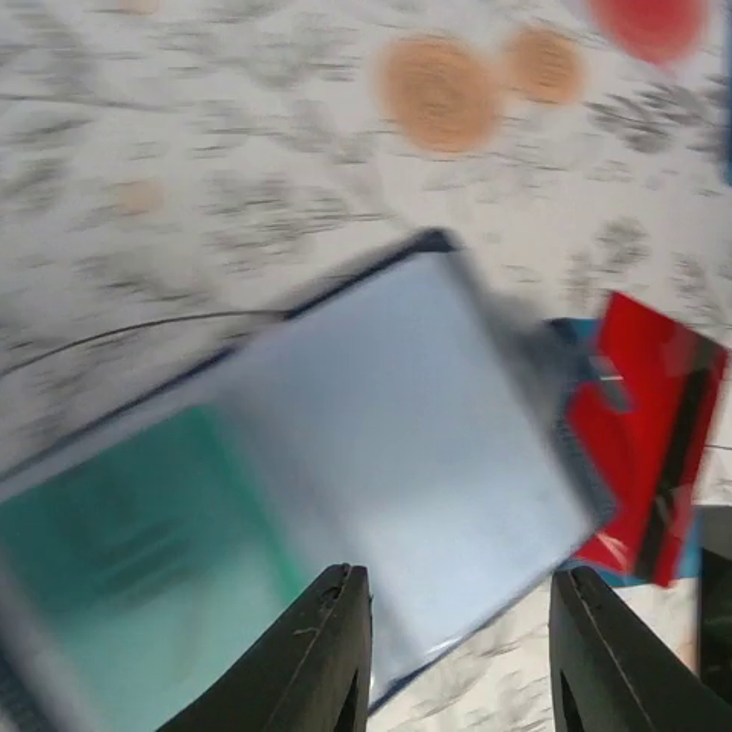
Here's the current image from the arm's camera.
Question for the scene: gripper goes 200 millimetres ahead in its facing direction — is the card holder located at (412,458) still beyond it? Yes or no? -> no
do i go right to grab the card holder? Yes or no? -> no
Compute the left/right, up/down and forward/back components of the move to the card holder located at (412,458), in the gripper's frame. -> left by 13 millimetres, down by 26 millimetres and forward by 78 millimetres
